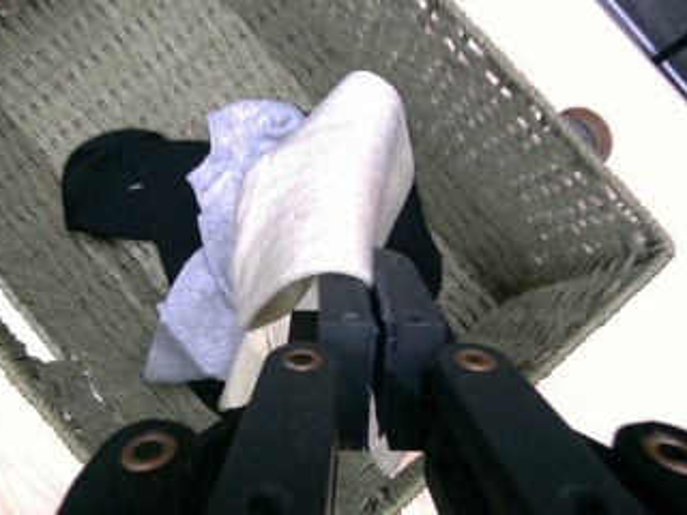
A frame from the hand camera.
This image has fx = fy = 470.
how far away is the spot at pixel 74,162 from the camera in this shot
(in cm) About 29.5 centimeters.
how far away is the spot at pixel 561,269 from the spot at pixel 174,196
(in cm) About 24.6 centimeters.
Depth to the spot at pixel 192,243, please. (in cm) About 29.6 centimeters.
How far from the spot at pixel 74,162 is the spot at pixel 192,243, in cm? About 9.5 centimeters.
